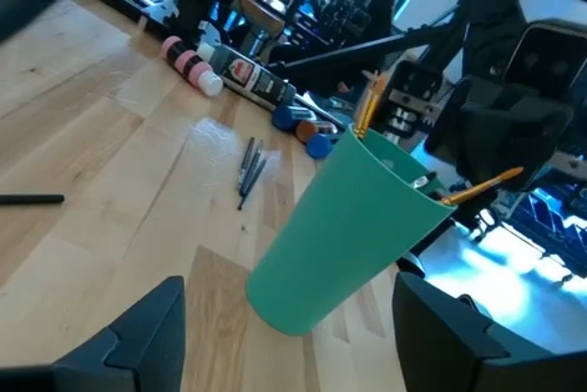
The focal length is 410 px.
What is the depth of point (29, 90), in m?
0.33
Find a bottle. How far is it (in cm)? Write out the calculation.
Location: (249, 80)
Opposite edges: (197, 47), (290, 103)
Size in the image = √((290 - 197)² + (103 - 47)²) = 109 px
True size ≈ 16.0 cm
Depth = focal length · true size / size in the image = 410 · 16.0 / 109 = 60.2 cm
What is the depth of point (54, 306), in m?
0.20
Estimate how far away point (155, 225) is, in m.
0.29
